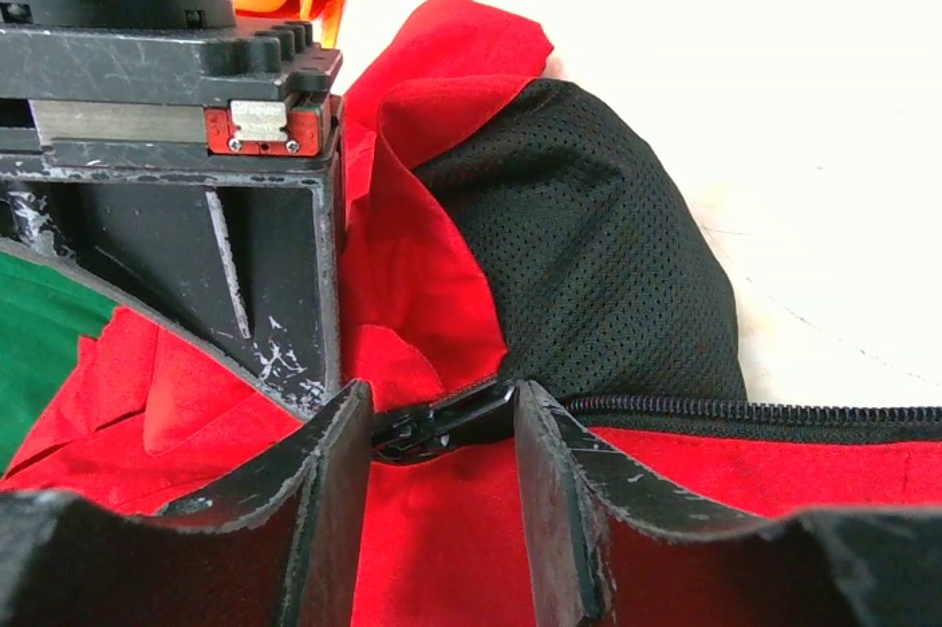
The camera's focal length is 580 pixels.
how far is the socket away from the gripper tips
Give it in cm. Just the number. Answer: No socket in view.
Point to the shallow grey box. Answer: No shallow grey box in view.
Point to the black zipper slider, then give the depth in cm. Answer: 441,418, 14.8 cm
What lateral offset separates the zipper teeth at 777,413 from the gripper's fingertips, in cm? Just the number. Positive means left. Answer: -7.0
